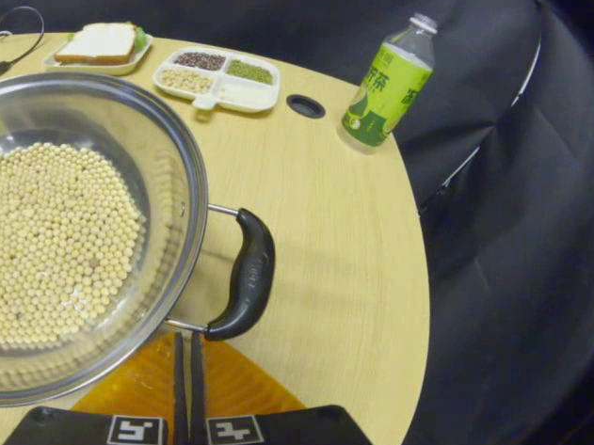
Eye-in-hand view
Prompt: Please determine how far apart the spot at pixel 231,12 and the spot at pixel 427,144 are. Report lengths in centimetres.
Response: 56.1 centimeters

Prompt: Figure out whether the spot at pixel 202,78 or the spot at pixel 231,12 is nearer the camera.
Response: the spot at pixel 202,78

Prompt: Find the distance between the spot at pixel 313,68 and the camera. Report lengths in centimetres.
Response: 58.8 centimeters

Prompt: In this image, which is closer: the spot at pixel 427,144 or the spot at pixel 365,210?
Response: the spot at pixel 365,210

